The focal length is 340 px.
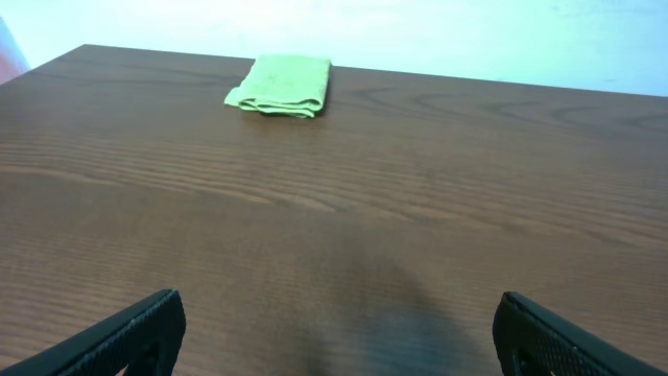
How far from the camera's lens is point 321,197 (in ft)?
1.12

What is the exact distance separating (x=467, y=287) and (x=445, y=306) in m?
0.03

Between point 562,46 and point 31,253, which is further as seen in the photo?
point 562,46

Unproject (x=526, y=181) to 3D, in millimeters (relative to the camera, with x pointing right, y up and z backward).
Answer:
(211, 9, -374)

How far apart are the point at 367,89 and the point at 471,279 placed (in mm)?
346

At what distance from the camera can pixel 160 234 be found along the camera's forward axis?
0.977ft

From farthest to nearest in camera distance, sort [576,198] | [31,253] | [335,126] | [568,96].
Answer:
[568,96] → [335,126] → [576,198] → [31,253]

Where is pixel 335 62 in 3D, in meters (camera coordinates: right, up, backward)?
(-0.002, 0.229, -0.612)

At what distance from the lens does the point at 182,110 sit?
0.46m

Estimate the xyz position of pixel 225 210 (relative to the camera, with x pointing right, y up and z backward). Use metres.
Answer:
(-0.105, -0.020, -0.323)

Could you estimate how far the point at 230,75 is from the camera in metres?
0.54

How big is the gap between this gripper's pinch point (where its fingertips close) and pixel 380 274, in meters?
0.19

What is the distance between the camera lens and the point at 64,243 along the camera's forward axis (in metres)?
0.29

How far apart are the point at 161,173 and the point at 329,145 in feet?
0.62

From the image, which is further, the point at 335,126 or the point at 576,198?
the point at 335,126

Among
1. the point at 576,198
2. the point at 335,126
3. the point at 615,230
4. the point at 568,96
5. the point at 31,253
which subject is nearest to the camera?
the point at 31,253

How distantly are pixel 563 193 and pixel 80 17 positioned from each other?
82.2 cm

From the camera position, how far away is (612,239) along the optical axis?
0.31m

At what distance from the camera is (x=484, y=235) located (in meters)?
0.31

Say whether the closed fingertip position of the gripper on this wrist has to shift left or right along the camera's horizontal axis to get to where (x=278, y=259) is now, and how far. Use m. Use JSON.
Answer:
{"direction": "left", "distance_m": 0.048}

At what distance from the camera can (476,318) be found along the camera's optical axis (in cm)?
25.1

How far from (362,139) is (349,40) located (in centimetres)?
25.4

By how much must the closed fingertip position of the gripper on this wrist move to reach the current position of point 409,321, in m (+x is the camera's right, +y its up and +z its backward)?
(0.055, -0.063, -0.152)

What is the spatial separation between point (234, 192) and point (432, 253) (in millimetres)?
199

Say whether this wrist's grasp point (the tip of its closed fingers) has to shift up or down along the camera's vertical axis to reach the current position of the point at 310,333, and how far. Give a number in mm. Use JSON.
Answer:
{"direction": "down", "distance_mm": 68}

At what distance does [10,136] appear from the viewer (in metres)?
0.40
